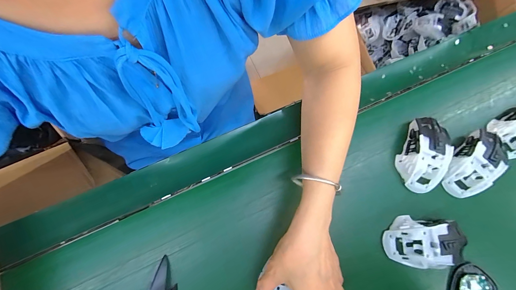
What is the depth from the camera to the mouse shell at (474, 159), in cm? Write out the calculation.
Opposite edges: (498, 137), (451, 195)
Actual size across the view ≈ 11.6 cm
Size in pixels = √((498 − 451)² + (195 − 137)²) = 75 px
Focal length ≈ 220 px
Depth = focal length × actual size / size in pixels = 220 × 11.6 / 75 = 34.0 cm
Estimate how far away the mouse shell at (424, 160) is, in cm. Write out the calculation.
Opposite edges: (437, 122), (408, 190)
Actual size across the view ≈ 11.4 cm
Size in pixels = √((437 − 408)² + (190 − 122)²) = 74 px
Depth = focal length × actual size / size in pixels = 220 × 11.4 / 74 = 33.9 cm
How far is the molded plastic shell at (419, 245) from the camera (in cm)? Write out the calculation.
Opposite edges: (382, 234), (466, 244)
Actual size across the view ≈ 12.0 cm
Size in pixels = √((466 − 382)² + (244 − 234)²) = 85 px
Depth = focal length × actual size / size in pixels = 220 × 12.0 / 85 = 31.1 cm
